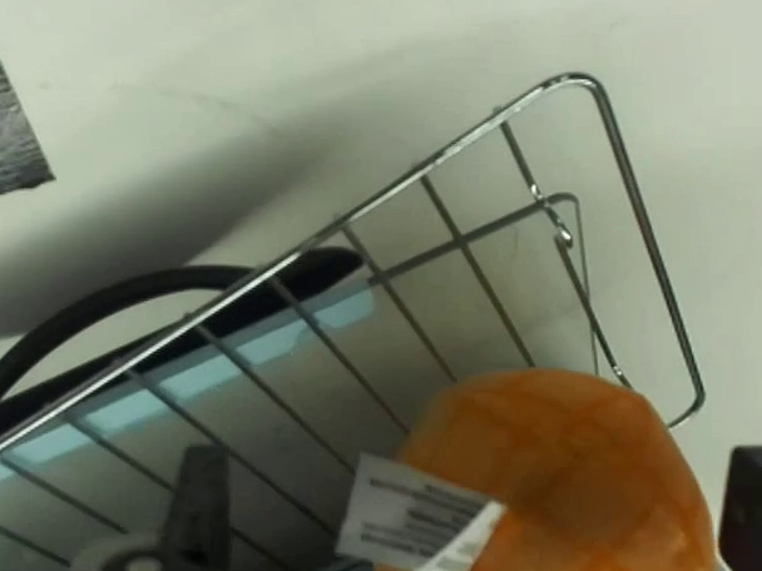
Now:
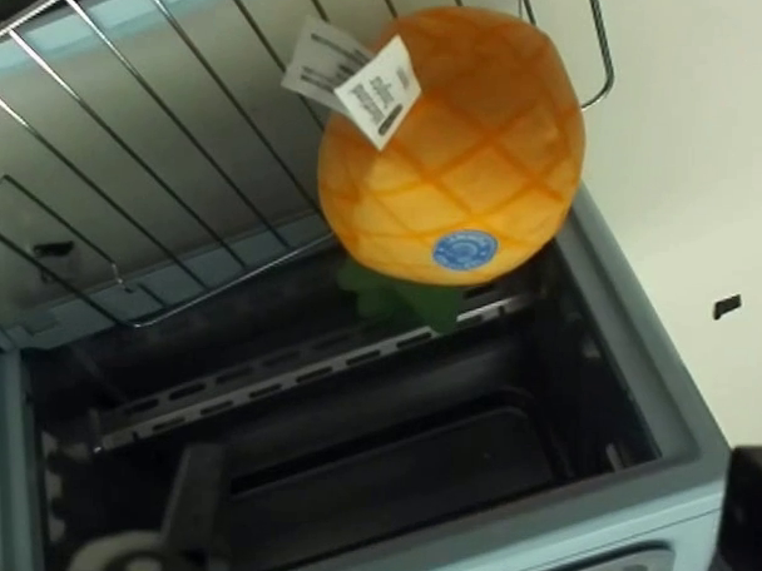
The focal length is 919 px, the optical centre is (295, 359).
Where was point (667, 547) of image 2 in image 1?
out of view
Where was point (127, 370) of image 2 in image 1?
out of view
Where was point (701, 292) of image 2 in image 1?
out of view
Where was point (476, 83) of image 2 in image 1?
[575, 489]
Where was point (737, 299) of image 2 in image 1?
out of view
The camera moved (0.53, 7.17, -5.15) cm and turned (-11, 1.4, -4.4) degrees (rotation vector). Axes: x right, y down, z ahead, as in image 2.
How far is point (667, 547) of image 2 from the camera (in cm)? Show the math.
Match in image 1: out of view, so can't triangulate
Depth ≈ 32.4 cm
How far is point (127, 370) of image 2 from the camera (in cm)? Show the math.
Match in image 1: out of view, so can't triangulate
Depth ≈ 47.9 cm
